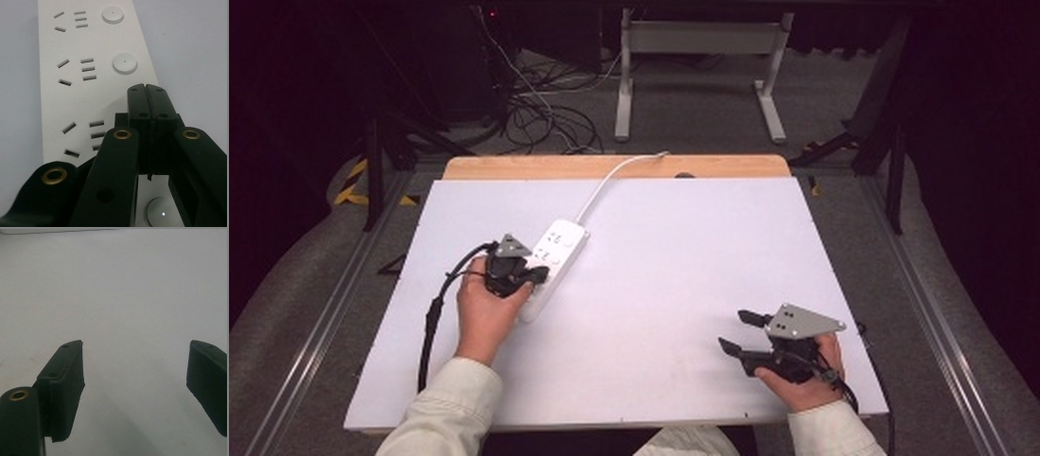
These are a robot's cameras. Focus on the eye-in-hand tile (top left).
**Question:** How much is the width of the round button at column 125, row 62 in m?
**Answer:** 0.014 m.

